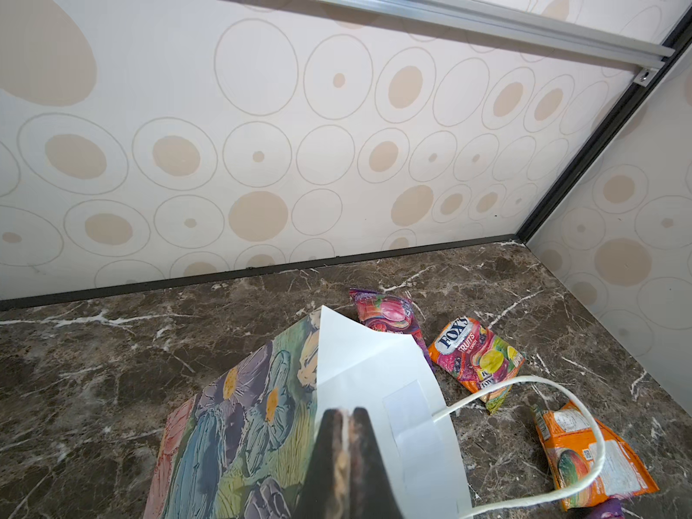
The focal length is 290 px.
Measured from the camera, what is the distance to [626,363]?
60.2cm

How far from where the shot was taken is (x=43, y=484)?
0.315m

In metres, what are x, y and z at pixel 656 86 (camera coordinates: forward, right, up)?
(0.594, 0.635, 0.332)

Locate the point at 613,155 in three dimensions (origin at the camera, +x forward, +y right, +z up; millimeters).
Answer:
(675, 621, 227)

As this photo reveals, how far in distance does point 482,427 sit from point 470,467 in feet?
0.204

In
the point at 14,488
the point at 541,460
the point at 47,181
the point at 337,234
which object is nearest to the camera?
the point at 14,488

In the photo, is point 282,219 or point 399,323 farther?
point 282,219

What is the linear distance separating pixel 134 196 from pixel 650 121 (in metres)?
0.989

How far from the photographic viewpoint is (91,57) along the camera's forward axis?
0.304 meters

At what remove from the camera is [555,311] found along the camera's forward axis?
26.11 inches

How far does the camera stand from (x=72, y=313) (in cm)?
43.9

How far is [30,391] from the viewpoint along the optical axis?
1.202ft

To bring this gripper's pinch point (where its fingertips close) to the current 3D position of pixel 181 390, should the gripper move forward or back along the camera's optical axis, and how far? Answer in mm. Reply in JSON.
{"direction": "forward", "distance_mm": 307}

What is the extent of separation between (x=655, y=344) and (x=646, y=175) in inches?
13.73

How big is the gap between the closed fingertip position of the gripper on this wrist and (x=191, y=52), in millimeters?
403

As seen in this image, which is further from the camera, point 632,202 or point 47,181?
point 632,202

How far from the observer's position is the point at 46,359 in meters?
0.394

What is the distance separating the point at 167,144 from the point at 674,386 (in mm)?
1047

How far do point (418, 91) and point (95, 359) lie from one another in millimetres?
609

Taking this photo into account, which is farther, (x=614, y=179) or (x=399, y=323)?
(x=614, y=179)

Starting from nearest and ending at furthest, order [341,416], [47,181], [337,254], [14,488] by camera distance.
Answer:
[341,416] → [14,488] → [47,181] → [337,254]

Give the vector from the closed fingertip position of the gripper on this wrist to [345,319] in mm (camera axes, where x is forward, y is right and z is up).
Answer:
(101, 0, 12)

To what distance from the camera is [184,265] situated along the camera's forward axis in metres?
0.533

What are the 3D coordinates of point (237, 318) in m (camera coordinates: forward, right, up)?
(0.492, -0.184, -0.094)

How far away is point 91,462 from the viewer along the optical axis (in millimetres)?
335

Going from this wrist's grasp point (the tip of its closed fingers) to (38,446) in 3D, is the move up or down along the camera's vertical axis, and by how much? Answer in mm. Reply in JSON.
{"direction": "down", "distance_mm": 153}

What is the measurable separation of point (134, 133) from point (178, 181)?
77 millimetres
